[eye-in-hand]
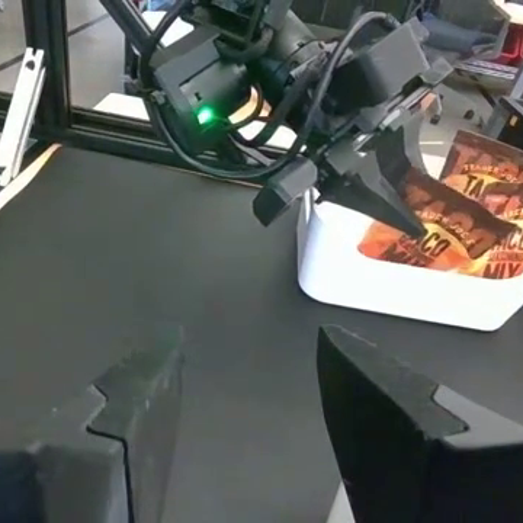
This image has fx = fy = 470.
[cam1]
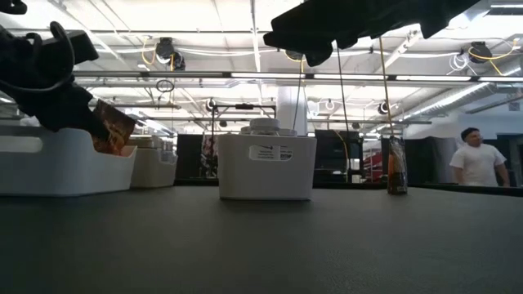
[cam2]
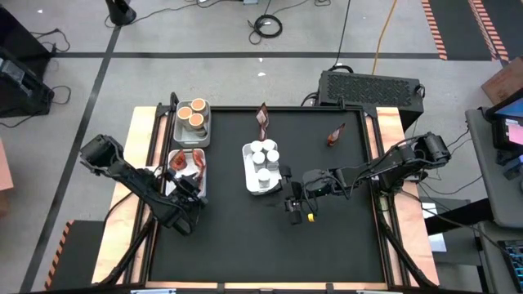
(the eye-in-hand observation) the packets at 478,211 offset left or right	right: 19.1 centimetres
